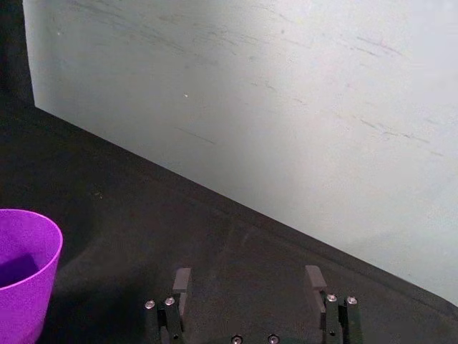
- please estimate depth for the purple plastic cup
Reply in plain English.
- It's roughly 7.4 inches from the lens.
